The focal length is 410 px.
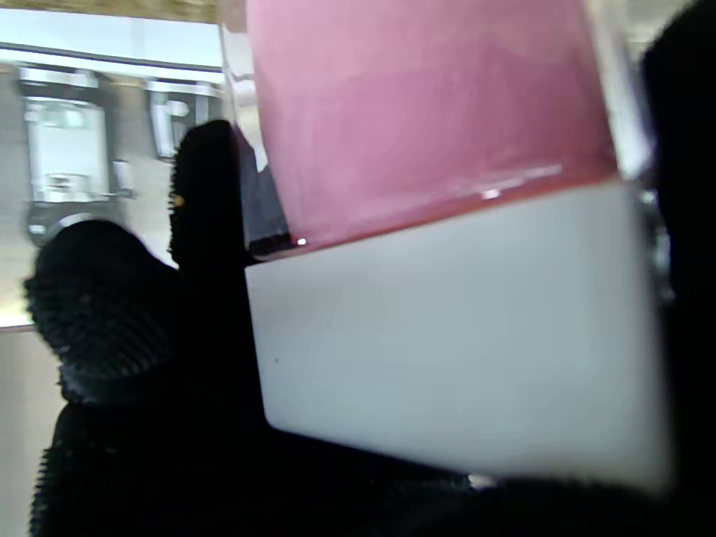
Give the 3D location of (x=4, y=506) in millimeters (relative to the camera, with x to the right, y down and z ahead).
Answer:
(-410, 277, 432)

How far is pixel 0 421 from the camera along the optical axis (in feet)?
1.437

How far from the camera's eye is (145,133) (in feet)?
1.745

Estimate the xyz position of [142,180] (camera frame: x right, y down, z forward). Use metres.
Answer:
(-0.293, -0.120, 0.528)

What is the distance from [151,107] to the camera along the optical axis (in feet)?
1.760

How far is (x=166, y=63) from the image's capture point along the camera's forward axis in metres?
0.543

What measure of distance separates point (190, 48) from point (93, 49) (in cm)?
12.9

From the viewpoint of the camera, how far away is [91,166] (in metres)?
0.497

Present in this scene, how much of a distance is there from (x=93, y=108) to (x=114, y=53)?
3.47 inches

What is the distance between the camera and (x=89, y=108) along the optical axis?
0.499m

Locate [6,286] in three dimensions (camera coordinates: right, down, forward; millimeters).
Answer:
(-431, 22, 460)

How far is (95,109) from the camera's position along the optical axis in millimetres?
501

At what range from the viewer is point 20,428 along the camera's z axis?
1.462ft

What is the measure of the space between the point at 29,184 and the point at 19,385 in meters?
0.247

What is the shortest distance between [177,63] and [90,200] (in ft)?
0.737

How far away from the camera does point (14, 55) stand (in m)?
0.484
